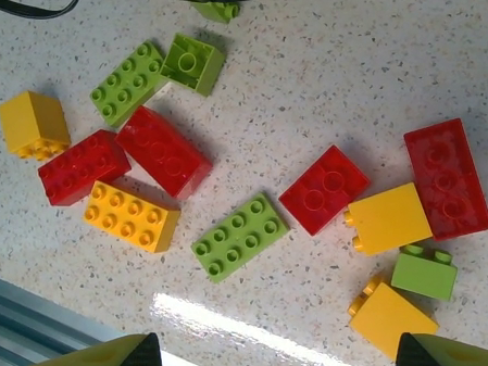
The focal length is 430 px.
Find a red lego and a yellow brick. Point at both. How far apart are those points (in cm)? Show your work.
Red lego: at (448, 185), depth ≈ 23.7 cm
Yellow brick: at (390, 221), depth ≈ 23.6 cm
Offset across the image ≈ 3.8 cm
Depth offset = 23.7 - 23.6 = 0.1 cm
Straight-line distance = √(offset across the image² + depth offset²) = √(3.8² + 0.1²) = 3.8 cm
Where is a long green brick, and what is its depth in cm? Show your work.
Position in the image: (254, 226)
Edge pixels: (202, 264), (275, 211)
Size in pixels = √((275 - 202)² + (264 - 211)²) = 90 px
True size ≈ 6.2 cm
Depth = focal length × true size / size in pixels = 430 × 6.2 / 90 = 29.6 cm
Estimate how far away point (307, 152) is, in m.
0.28
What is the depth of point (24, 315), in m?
0.35
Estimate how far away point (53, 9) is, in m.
0.34
